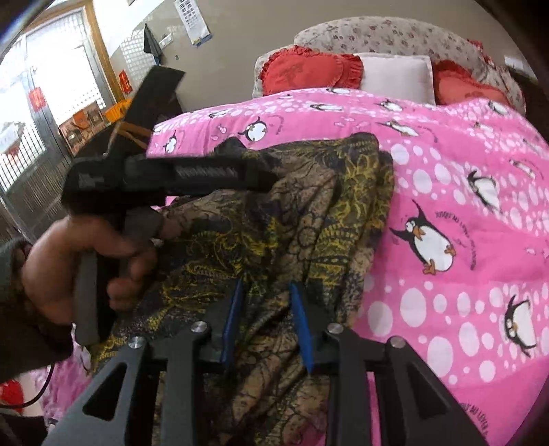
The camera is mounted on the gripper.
Query: How far away does the surface at (366,123) sit from the point where this was shot?
Result: 19.7 cm
Query: The surface at (287,71): how much farther than the surface at (239,277)?
Result: 49.3 cm
Query: the surface at (279,370) further from lens than the surface at (308,302)
Result: No
